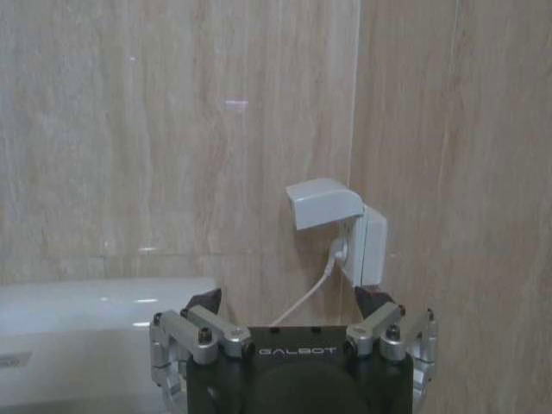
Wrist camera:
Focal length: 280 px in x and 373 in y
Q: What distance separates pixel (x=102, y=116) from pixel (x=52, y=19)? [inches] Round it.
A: 5 inches
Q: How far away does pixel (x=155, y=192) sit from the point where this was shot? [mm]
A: 517 millimeters
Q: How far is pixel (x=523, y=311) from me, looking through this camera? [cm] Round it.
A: 24 centimeters
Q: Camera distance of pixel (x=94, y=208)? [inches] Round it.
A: 20 inches
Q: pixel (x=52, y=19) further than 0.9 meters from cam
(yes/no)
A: no
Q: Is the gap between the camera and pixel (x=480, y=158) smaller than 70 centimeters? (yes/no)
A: yes
